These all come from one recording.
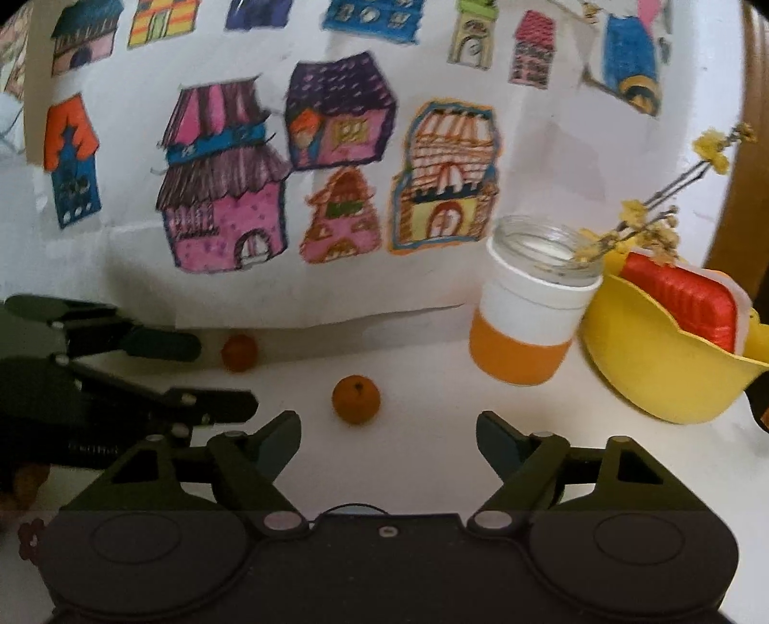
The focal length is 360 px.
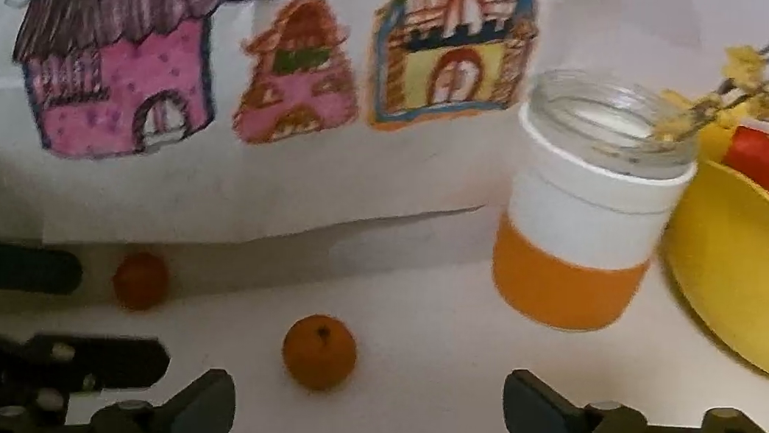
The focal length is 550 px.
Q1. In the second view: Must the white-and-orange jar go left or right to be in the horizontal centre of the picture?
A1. Left.

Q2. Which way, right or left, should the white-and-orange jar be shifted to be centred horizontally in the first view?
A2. Left.

